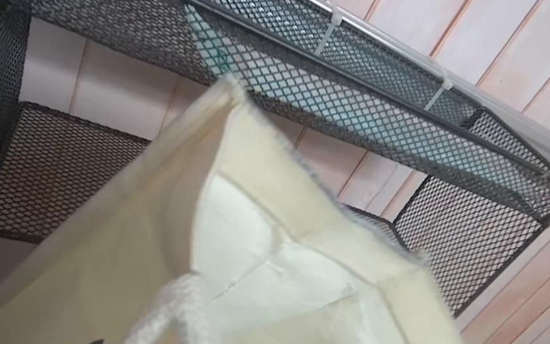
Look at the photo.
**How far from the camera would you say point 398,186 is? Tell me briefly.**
Approximately 443 millimeters.

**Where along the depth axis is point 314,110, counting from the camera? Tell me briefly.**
About 208 millimeters.

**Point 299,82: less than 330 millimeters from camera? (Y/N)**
Y

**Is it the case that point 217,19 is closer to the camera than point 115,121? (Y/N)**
Y

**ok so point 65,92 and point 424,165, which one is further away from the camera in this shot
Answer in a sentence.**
That's point 65,92.

